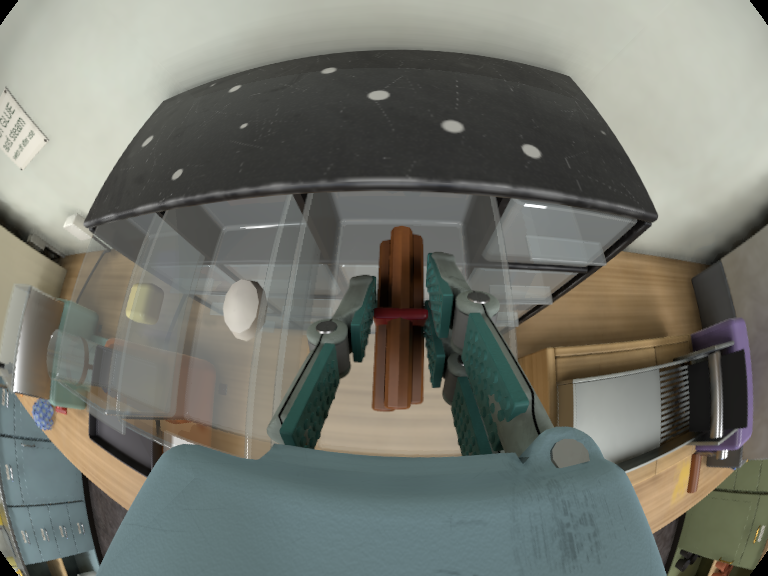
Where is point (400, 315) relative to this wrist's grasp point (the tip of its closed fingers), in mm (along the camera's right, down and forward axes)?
(0, 4, 4)

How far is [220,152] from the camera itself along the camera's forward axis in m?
0.128

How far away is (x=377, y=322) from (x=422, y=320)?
0.076 feet

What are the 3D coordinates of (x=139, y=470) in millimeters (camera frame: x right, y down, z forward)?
(-320, 239, 209)

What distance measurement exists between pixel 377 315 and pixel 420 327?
2.6 centimetres

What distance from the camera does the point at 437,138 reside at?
0.119m

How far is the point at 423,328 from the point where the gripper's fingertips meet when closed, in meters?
0.026

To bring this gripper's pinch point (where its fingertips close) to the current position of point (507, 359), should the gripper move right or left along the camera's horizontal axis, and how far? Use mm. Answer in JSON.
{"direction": "right", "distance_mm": 22}

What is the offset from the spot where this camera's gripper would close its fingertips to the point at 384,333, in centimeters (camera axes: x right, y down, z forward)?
(-0.7, 1.4, 1.4)

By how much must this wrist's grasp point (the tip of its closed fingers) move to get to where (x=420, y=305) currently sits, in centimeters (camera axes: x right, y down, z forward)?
(1.2, 0.0, 2.0)

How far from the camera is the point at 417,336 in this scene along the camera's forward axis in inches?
5.63

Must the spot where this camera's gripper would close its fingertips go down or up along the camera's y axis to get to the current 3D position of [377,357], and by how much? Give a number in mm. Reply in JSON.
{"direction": "down", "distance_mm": 26}

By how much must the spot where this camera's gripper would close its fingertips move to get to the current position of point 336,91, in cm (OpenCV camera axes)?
(-3.7, -13.1, 1.2)

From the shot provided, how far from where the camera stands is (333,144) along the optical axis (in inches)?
4.76

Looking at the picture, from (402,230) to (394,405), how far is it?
0.091 meters

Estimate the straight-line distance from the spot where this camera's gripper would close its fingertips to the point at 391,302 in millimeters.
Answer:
10

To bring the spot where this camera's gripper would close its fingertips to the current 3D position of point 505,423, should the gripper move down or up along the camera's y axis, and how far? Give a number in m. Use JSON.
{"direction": "down", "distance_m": 0.019}

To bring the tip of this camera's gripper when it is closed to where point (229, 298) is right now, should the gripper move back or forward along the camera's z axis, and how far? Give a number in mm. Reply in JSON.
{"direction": "forward", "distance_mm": 19}

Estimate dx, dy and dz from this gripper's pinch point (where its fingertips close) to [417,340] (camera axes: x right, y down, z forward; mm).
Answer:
(10, 17, 12)

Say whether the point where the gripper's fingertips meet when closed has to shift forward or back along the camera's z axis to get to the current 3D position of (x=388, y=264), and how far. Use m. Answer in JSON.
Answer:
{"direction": "forward", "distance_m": 0.028}
